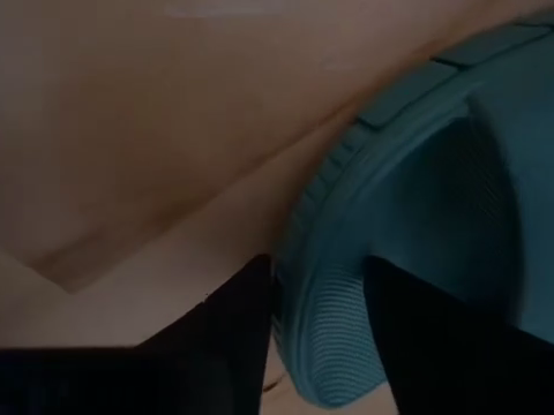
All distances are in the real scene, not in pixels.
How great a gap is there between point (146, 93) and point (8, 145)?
0.028m

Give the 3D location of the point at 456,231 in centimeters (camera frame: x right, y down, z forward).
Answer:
(5.2, 0.7, 10.6)

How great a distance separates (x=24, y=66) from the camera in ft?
0.223

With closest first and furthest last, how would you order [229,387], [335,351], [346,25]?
[229,387] < [346,25] < [335,351]

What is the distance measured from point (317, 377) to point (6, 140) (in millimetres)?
98

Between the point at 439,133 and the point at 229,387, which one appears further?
the point at 439,133

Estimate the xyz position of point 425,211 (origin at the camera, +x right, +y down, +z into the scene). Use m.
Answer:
(0.042, 0.001, 0.105)

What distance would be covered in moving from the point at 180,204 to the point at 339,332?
0.058 m

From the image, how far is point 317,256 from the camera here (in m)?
0.092

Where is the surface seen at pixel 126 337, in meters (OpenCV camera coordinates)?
(-0.045, 0.039, 0.112)

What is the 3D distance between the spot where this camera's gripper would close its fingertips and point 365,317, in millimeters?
20

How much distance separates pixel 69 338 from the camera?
0.341ft

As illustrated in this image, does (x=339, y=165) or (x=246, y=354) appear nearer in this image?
(x=246, y=354)

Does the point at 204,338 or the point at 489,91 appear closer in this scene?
the point at 204,338

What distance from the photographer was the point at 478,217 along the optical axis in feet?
0.333

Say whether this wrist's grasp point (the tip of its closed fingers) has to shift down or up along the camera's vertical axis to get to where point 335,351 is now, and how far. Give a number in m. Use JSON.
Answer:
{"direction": "down", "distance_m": 0.022}

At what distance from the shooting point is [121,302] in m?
0.104

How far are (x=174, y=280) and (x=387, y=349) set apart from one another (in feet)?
0.195

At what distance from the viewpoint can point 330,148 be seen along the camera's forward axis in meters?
0.099

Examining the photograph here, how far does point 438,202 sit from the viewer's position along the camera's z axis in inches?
4.08

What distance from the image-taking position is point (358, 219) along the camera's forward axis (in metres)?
0.096

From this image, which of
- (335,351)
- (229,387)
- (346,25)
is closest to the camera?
(229,387)

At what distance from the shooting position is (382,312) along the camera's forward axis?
0.089 m

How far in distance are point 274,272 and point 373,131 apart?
0.045 m

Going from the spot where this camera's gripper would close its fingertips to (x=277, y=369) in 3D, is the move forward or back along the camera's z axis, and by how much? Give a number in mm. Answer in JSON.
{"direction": "forward", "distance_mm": 41}

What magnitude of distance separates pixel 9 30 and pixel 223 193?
52mm

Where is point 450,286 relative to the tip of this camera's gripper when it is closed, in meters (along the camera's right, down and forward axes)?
(0.040, 0.004, 0.002)
